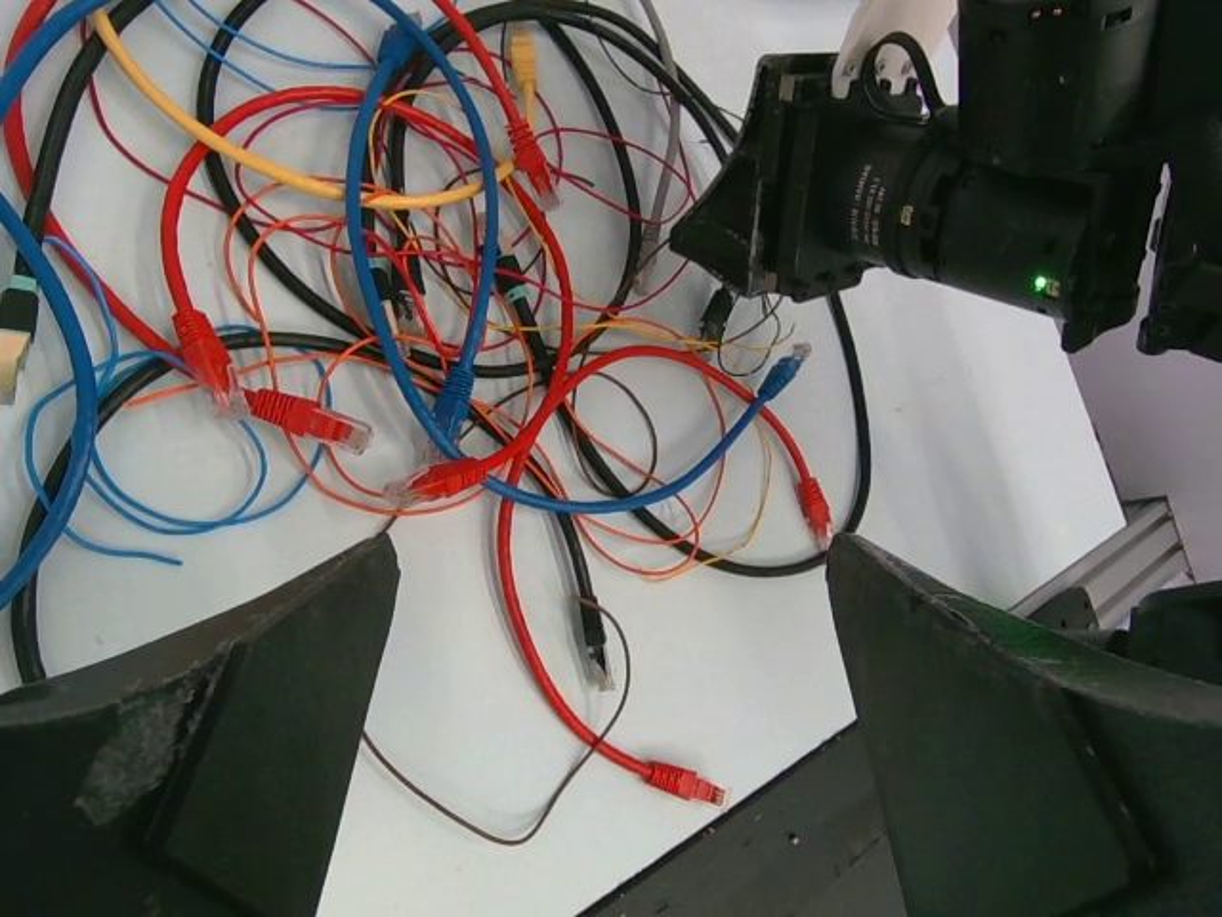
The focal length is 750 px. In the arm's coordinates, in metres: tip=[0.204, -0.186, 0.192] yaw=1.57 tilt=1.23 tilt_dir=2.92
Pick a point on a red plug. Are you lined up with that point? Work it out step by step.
Red plug: pixel (298, 415)
Where the gripper would land if lowered vertically: (369, 617)
Offset right in the picture ≈ -0.040 m
Offset up in the picture ≈ 0.070 m
Picture right, in the arm's axes = (cos(yaw), sin(yaw)) = (cos(1.57), sin(1.57)) = (0.001, 1.000)
Picture up, in the arm's axes = (-sin(yaw), cos(yaw)) = (-1.000, 0.001)
Move = offset right × picture right + offset up × picture up = -0.040 × (0.001, 1.000) + 0.070 × (-1.000, 0.001) = (-0.070, -0.040) m
New position = tip + move = (0.204, -0.186) + (-0.070, -0.040) = (0.134, -0.226) m
Length of the move = √((-0.070)² + (-0.040)²) = 0.081 m
Lined up (within 0.02 m)? 0.081 ≥ 0.02, so no
